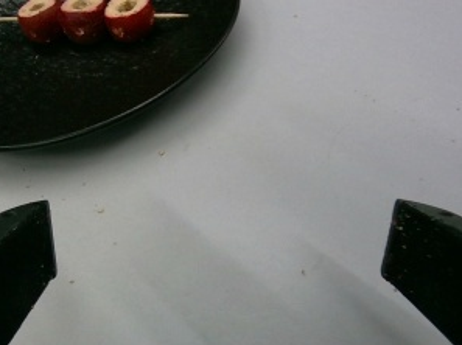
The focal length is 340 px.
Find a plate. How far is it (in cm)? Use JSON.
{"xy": [13, 86], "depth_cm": 19.5}
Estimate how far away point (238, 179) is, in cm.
14.6
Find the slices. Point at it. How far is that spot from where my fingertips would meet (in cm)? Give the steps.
Where the fingertips would meet: at (212, 212), depth ≈ 11.2 cm
Slices: at (84, 17), depth ≈ 19.6 cm
Forward = object depth - fingertip depth = 19.6 - 11.2 = 8.4 cm
Right of the fingertips ≈ -6.8 cm
Down from the fingertips ≈ -10.7 cm
Straight-line distance = √(forward² + right² + down²) = √(8.4² + (-6.8)² + (-10.7)²) = 15.2 cm
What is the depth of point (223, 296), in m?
0.120
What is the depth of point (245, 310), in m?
0.116
